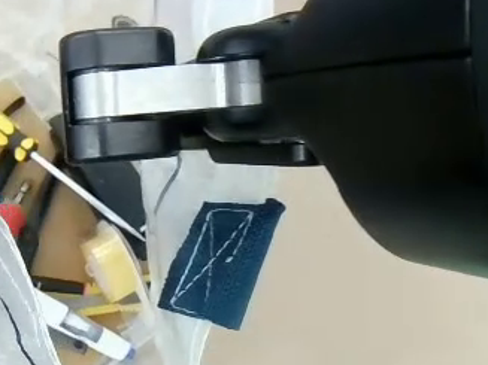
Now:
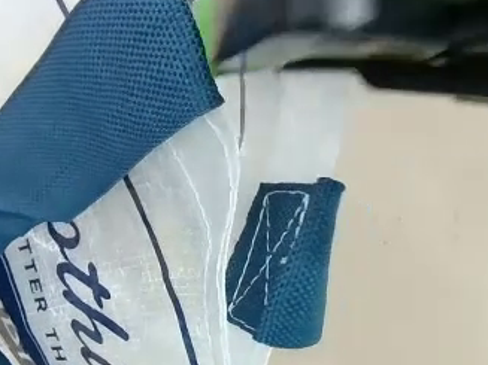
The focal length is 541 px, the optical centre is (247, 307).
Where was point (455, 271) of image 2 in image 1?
[396, 265]
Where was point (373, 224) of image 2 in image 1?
[309, 227]
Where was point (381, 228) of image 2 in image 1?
[317, 231]
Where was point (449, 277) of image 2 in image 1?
[390, 271]
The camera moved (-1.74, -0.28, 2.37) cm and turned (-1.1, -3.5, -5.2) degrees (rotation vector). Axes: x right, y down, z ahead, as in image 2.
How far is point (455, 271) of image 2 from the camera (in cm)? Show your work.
Match in image 1: (396, 265)
Lens distortion: too large to triangulate
Depth by eye ≈ 52.9 cm
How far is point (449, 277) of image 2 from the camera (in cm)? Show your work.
Match in image 1: (390, 271)
Lens distortion: too large to triangulate
Depth by eye ≈ 52.6 cm
